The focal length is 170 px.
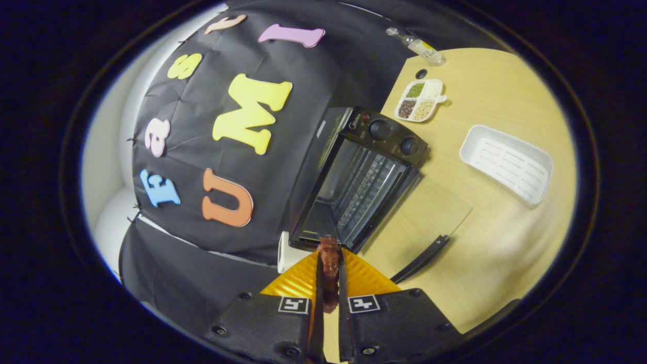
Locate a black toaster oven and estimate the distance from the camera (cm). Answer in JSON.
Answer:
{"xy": [358, 172], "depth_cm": 45.6}

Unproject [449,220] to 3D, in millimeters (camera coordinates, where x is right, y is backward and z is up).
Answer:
(202, -205, -71)

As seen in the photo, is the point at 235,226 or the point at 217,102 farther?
the point at 235,226

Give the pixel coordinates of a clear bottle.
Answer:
(419, 45)

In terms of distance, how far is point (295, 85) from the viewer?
54.6 cm

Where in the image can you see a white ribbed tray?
(507, 163)

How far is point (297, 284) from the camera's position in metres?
0.08

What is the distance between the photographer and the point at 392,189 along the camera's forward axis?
322 mm

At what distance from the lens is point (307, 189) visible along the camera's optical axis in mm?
319

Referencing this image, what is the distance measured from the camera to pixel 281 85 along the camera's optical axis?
0.54m

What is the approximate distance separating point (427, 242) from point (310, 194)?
228 millimetres

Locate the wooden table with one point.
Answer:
(492, 244)

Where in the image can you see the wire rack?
(364,194)

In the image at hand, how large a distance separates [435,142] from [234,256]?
116.5 centimetres

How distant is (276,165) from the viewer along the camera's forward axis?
2.180 ft

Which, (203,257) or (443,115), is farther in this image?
(203,257)

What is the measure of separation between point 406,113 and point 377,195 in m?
0.27

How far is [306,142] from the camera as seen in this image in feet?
2.09

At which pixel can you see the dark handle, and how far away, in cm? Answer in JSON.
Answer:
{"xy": [421, 258], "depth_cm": 18.8}

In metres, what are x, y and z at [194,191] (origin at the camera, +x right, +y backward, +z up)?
(-0.668, -0.665, -0.055)

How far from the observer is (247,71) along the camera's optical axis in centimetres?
49.4

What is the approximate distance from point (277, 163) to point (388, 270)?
0.58 m

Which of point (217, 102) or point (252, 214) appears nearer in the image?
point (217, 102)
